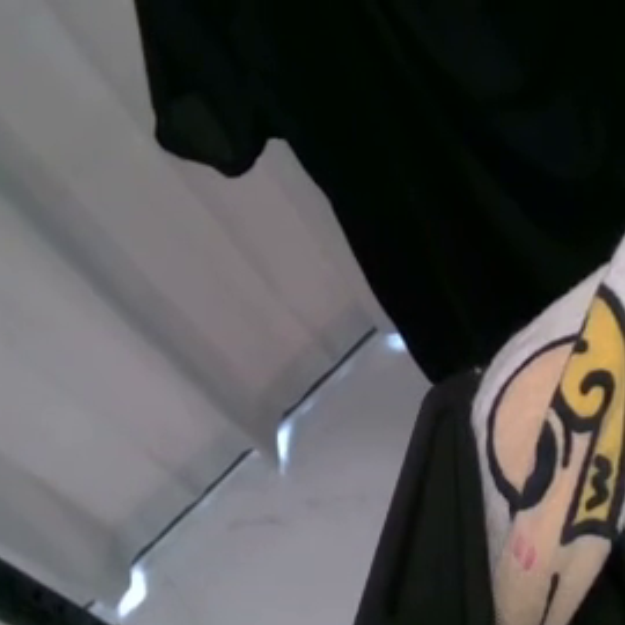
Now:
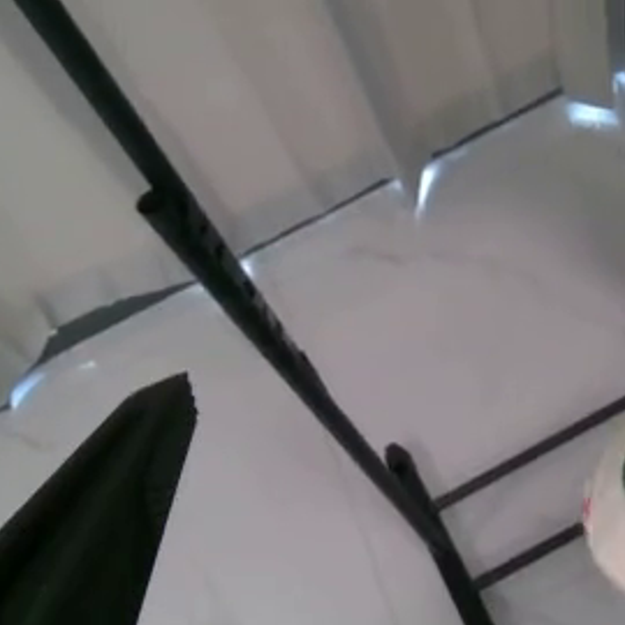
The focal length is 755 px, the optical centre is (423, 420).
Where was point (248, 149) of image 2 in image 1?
[109, 467]
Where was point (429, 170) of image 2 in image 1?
[283, 430]
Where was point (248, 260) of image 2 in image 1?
[138, 567]
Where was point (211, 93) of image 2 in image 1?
[60, 433]
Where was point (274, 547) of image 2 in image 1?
out of view
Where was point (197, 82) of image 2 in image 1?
[44, 427]
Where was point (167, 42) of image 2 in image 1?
[7, 405]
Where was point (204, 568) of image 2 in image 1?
out of view
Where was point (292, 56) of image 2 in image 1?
[126, 379]
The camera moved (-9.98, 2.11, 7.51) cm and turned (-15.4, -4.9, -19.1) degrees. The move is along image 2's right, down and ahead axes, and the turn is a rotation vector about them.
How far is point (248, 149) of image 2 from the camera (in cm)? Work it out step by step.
Same point in image 1: (109, 467)
Lens distortion: small
Without the rotation = (109, 467) rotated by (15.4, 4.9, 19.1) degrees = (207, 170)
Parallax in x = 207 − 248 = -41 px
Pixels from centre = 207 − 423 = -216 px
Depth = (focal length × move right − pixels from centre × move ahead) / parallax = (755 × (-9.98) − (-216) × 7.51) / (-41) = (-7534.9 − (-1622.16)) / (-41) = -5912.74 / (-41) = 144.2 cm
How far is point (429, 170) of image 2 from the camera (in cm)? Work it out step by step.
Same point in image 1: (283, 430)
Lens distortion: small
Without the rotation = (283, 430) rotated by (15.4, 4.9, 19.1) degrees = (383, 190)
Parallax in x = 383 − 429 = -46 px
Pixels from centre = 383 − 423 = -40 px
Depth = (focal length × move right − pixels from centre × move ahead) / parallax = (755 × (-9.98) − (-40) × 7.51) / (-46) = (-7534.9 − (-300.4)) / (-46) = -7234.5 / (-46) = 157.3 cm
